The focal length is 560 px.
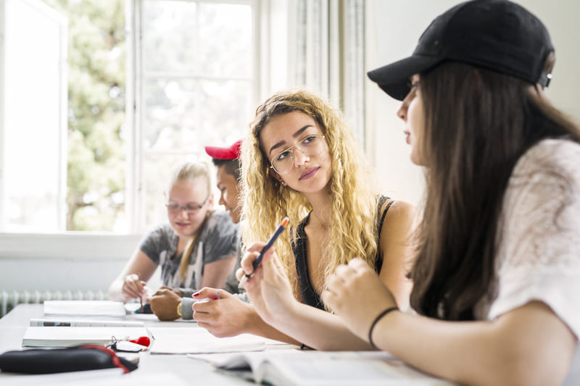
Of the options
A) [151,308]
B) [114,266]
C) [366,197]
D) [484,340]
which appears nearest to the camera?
[484,340]

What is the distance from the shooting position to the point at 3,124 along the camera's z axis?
3152mm

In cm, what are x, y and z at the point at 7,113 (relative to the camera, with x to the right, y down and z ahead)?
(-162, -46, 320)

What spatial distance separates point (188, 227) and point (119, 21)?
6510mm

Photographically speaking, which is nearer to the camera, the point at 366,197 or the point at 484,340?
the point at 484,340

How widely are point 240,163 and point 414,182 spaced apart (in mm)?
698

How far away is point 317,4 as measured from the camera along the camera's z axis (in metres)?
3.11

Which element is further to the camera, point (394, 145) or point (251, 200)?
point (394, 145)

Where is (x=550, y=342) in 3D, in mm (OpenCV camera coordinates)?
(297, 170, 636)

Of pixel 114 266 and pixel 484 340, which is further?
pixel 114 266

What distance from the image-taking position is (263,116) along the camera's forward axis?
1678 millimetres

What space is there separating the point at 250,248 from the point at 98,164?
23.8ft

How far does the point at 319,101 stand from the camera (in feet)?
5.51

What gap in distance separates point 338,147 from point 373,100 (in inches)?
55.8

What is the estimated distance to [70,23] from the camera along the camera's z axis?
791cm

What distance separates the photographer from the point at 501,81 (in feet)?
2.59

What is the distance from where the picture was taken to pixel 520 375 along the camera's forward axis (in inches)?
25.0

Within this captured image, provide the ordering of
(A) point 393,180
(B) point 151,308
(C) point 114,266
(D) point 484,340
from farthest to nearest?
(C) point 114,266, (A) point 393,180, (B) point 151,308, (D) point 484,340

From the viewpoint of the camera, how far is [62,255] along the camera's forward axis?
10.1 ft

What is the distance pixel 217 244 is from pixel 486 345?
185 centimetres

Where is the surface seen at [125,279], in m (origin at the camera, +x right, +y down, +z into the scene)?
(-0.70, 0.37, 2.35)

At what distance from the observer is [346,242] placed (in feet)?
4.95

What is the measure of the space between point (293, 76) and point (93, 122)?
5.63 m
